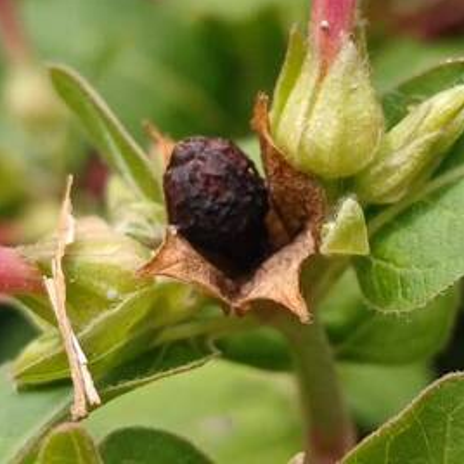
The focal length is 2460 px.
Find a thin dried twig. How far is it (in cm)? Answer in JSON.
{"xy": [61, 314], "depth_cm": 14.5}
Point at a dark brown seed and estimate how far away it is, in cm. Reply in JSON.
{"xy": [217, 201], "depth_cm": 14.6}
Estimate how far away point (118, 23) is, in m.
0.224
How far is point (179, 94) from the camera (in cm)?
21.8
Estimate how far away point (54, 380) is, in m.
0.151
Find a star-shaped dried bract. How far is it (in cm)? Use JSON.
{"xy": [283, 236], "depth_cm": 15.0}
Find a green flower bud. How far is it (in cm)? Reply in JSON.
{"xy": [326, 111], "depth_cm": 14.6}
